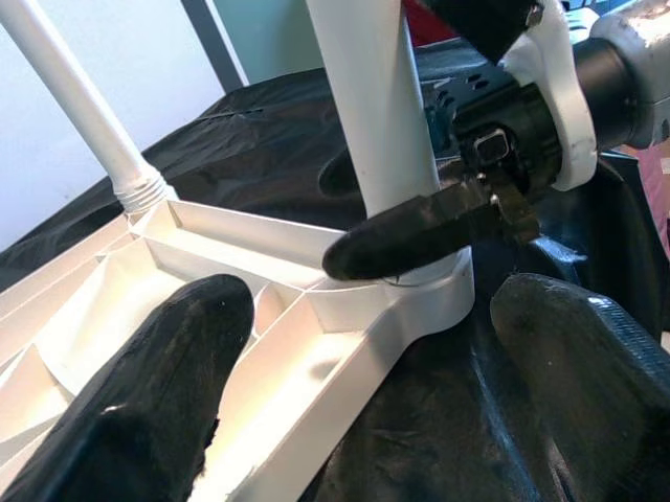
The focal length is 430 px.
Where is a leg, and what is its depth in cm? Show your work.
Location: (371, 104)
Edges: (337, 109), (419, 85)
Apparent size = sqrt((419 - 337)^2 + (109 - 85)^2) = 85 px
Physical size ≈ 3.3 cm
Distance = focal length * physical size / apparent size = 430 * 3.3 / 85 = 16.7 cm
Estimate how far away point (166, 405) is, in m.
0.065
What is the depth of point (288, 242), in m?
0.288
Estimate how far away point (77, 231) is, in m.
0.473
